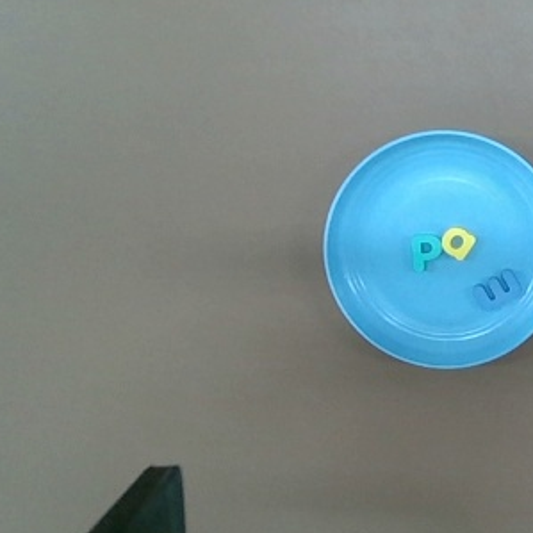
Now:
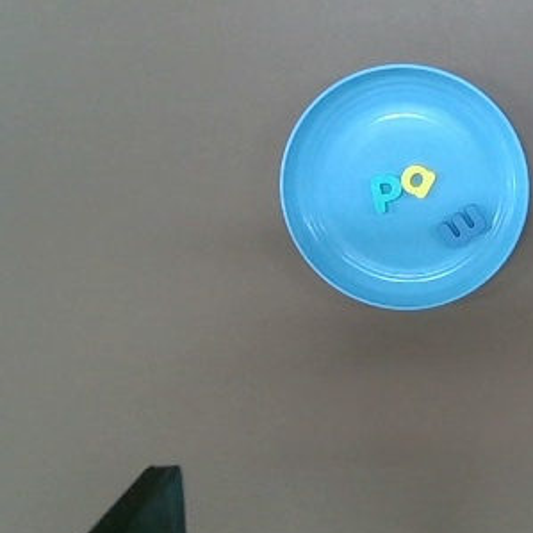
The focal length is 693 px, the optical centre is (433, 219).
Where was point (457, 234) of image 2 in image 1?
[491, 297]
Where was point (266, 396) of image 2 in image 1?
[289, 440]
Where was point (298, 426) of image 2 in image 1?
[317, 473]
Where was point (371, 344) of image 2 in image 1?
[397, 398]
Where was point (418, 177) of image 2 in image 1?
[458, 239]
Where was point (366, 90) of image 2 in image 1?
[415, 152]
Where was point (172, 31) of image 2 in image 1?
[233, 80]
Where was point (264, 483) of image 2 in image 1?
[278, 527]
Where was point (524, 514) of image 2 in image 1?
out of view
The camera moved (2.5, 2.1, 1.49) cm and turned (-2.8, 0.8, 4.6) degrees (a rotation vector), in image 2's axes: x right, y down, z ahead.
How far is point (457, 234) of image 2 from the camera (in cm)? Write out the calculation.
Match in image 1: (491, 297)
Lens distortion: small
Corrected for the turn = (491, 297) rotated by (2.8, -0.8, -4.6) degrees = (486, 258)
Shift in x = 486 − 457 = 29 px
Pixels from centre = 486 − 433 = 53 px
Depth = (focal length × move right − pixels from centre × move ahead) / shift = (693 × 2.5 − 53 × 1.49) / 29 = (1732.5 − 78.97) / 29 = 1653.53 / 29 = 57.0 cm
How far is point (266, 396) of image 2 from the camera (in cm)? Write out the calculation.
Match in image 1: (289, 440)
Lens distortion: small
Corrected for the turn = (289, 440) rotated by (2.8, -0.8, -4.6) degrees = (298, 415)
Shift in x = 298 − 266 = 32 px
Pixels from centre = 298 − 433 = -135 px
Depth = (focal length × move right − pixels from centre × move ahead) / shift = (693 × 2.5 − (-135) × 1.49) / 32 = (1732.5 − (-201.15)) / 32 = 1933.65 / 32 = 60.4 cm
